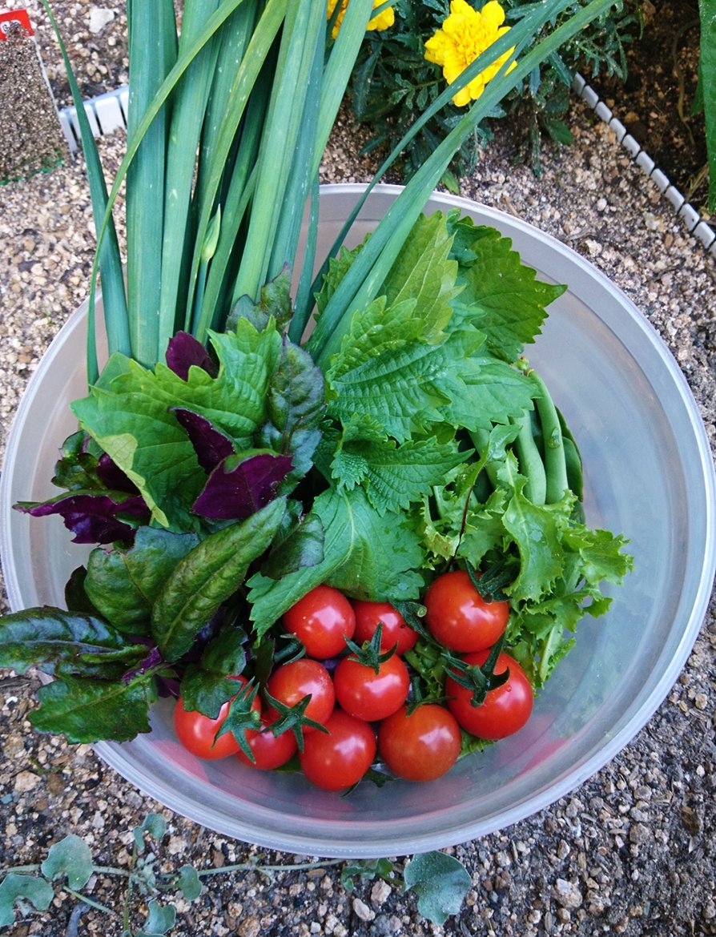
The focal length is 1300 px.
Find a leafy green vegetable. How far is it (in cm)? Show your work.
Position in the image: (347, 560)
Edge pixels: (249, 602), (411, 529)
Size in the image = √((411 − 249)² + (602 − 529)²) = 178 px
Real size ≈ 6.6 cm
Depth = focal length × real size / size in the image = 1300 × 6.6 / 178 = 48.2 cm
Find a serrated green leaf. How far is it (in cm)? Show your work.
Position in the image: (157, 425)
Edge pixels: (117, 463), (280, 339)
Size in the image = √((280 − 117)² + (463 − 339)²) = 205 px
Real size ≈ 6.8 cm
Depth = focal length × real size / size in the image = 1300 × 6.8 / 205 = 43.1 cm
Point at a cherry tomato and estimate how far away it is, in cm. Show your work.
Position in the image: (496, 703)
Edge pixels: (456, 717), (529, 684)
Size in the image = √((529 − 456)² + (717 − 684)²) = 80 px
Real size ≈ 3.1 cm
Depth = focal length × real size / size in the image = 1300 × 3.1 / 80 = 50.4 cm
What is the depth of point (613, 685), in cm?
52.5
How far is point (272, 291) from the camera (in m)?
0.461
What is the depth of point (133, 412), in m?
0.428
